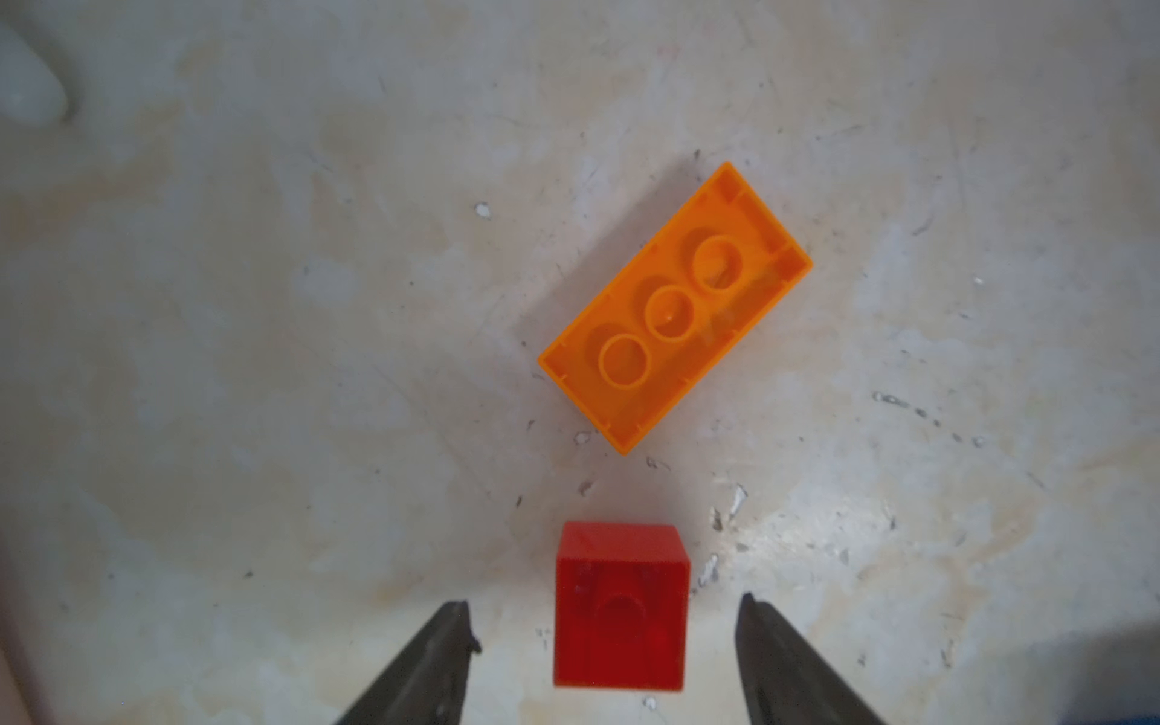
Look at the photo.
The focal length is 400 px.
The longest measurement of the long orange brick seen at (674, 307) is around 6.1 centimetres.
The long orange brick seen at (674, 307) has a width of 3.0 centimetres.
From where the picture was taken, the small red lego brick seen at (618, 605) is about 9.7 centimetres away.
